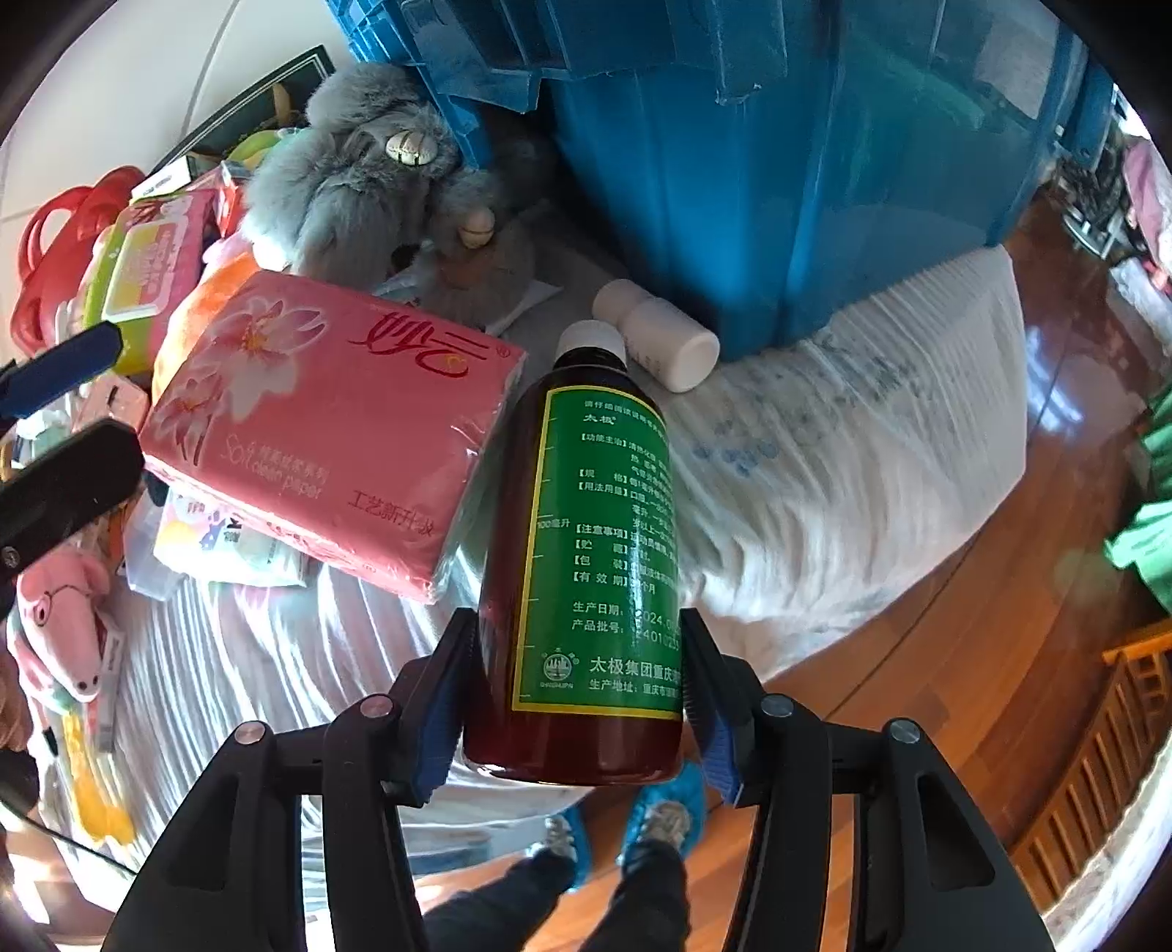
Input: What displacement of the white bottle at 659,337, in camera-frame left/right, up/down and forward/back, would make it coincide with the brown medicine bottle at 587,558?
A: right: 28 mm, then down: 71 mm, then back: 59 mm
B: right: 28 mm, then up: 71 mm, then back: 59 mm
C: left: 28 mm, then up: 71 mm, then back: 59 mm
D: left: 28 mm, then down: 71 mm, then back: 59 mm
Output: D
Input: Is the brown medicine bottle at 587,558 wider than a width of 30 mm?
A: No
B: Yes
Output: B
